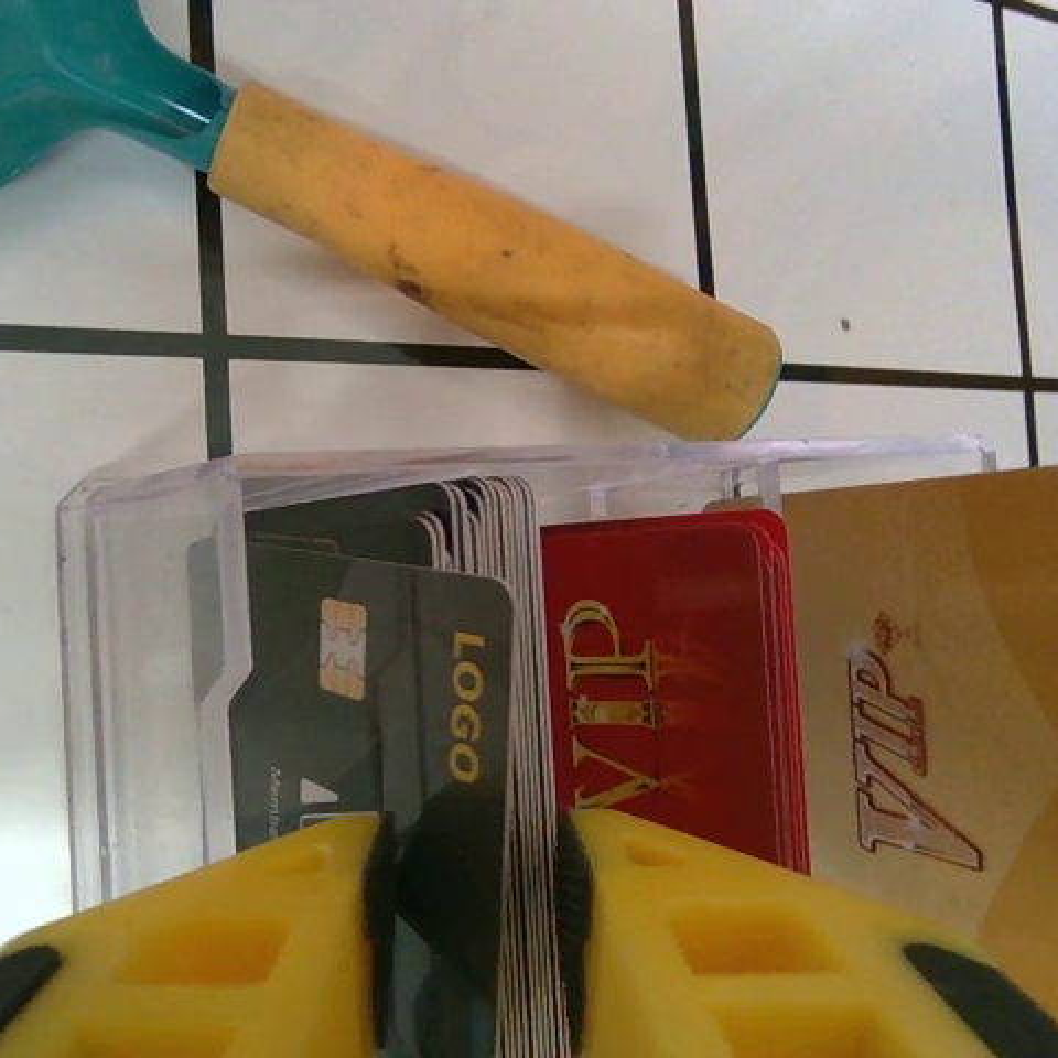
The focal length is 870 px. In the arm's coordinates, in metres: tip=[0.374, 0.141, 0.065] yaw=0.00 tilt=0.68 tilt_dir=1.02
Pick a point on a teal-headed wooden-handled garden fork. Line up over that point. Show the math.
Teal-headed wooden-handled garden fork: pixel (481, 252)
Going straight down, the gripper lands at: (346, 780)
Gap right in the picture ≈ 0.016 m
Gap up in the picture ≈ 0.083 m
Picture right, in the arm's axes = (cos(yaw), sin(yaw)) = (cos(0.00), sin(0.00)) = (1.000, 0.000)
Picture up, in the arm's axes = (-sin(yaw), cos(yaw)) = (0.000, 1.000)
Move = gap right × picture right + gap up × picture up = 0.016 × (1.000, 0.000) + 0.083 × (0.000, 1.000) = (0.016, 0.083) m
Goal = tip + move = (0.374, 0.141) + (0.016, 0.083) = (0.390, 0.224) m
Length of the move = √(0.016² + 0.083²) = 0.085 m
Lined up before moving (within 0.02 m)? 0.085 ≥ 0.02, so no
